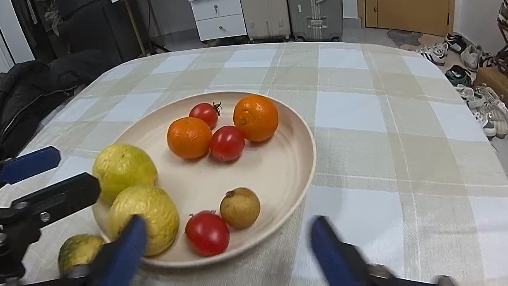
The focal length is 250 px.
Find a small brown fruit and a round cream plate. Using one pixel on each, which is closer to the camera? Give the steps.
Small brown fruit: at (240, 206), depth ≈ 16.0 cm
Round cream plate: at (277, 168), depth ≈ 20.9 cm
Depths: 16.0 < 20.9
Answer: small brown fruit
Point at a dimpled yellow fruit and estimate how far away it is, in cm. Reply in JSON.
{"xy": [146, 200], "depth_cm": 15.0}
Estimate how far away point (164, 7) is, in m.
2.066
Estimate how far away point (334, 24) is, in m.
1.407
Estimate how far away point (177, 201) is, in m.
0.206
